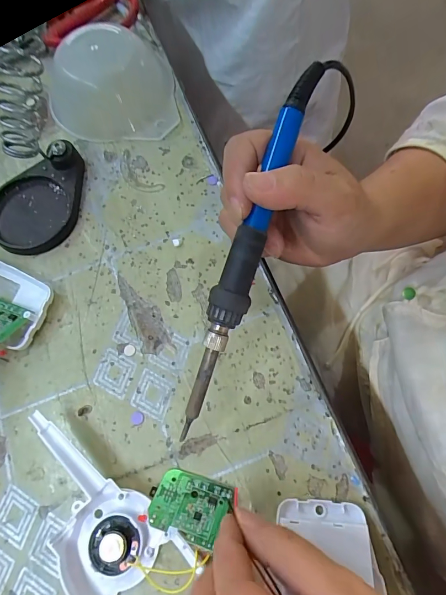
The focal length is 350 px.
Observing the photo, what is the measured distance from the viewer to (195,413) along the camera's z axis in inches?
7.73

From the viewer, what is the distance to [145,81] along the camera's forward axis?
0.989 feet

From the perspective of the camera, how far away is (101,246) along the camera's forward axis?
0.271 m

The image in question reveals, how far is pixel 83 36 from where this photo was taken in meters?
0.290

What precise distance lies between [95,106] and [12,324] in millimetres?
192

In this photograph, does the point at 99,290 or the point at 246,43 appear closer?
the point at 99,290

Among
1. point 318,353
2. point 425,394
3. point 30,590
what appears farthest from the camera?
point 318,353

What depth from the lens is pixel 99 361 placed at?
24.3 centimetres

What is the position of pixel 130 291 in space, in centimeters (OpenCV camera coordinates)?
(-6.7, -0.4, 25.7)

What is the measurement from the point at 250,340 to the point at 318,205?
0.338ft

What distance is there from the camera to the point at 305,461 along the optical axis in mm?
216

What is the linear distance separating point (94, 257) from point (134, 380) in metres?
0.099

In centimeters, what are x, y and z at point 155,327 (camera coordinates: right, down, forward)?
(-4.7, 2.1, 24.7)

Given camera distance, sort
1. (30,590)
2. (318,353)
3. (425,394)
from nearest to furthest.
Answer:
(30,590), (425,394), (318,353)

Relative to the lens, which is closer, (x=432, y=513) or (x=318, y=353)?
(x=432, y=513)

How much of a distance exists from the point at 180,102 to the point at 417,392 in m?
0.306

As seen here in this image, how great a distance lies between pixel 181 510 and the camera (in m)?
0.200

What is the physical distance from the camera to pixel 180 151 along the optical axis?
29.4 cm

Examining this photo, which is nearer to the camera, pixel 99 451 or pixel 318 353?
pixel 99 451

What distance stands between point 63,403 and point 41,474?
44 millimetres

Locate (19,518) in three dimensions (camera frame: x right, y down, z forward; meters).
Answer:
(-0.123, 0.133, 0.214)

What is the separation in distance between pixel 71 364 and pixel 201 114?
1.255 ft

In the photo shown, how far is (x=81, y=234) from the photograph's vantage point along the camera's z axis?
275 mm
